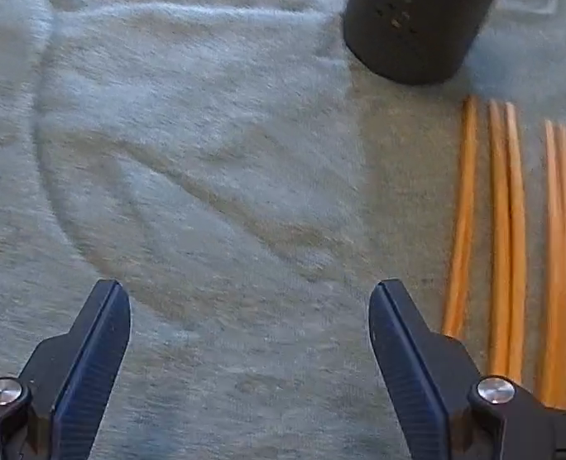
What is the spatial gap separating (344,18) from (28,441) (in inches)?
10.11

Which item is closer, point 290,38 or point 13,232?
point 13,232

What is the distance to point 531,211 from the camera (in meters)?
0.227

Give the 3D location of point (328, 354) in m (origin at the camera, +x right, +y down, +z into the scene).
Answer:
(0.017, 0.046, 0.184)

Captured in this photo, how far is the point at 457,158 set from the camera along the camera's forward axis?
237 millimetres

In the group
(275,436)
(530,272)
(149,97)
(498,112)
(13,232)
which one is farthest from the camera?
(498,112)

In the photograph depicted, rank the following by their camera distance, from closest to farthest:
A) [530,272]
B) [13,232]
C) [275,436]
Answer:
[275,436] → [13,232] → [530,272]

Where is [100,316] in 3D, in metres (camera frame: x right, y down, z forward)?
(-0.038, 0.019, 0.103)

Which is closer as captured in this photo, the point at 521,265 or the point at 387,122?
the point at 521,265

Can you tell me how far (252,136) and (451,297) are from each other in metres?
0.112

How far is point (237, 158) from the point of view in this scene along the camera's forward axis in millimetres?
221

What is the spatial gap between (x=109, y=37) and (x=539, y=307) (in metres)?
0.252

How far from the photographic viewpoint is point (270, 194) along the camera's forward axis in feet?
0.703

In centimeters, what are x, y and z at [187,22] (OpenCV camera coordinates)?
(-5.2, -11.3, 26.0)

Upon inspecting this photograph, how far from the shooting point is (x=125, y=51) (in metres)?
0.243

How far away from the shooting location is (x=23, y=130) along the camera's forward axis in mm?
212

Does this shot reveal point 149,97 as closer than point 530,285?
No

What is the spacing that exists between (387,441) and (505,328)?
66 millimetres

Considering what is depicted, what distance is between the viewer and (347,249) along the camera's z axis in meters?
0.206

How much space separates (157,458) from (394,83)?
20.9 centimetres

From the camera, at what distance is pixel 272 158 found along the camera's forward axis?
223 mm

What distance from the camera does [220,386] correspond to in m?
0.173

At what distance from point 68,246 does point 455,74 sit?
0.220 m
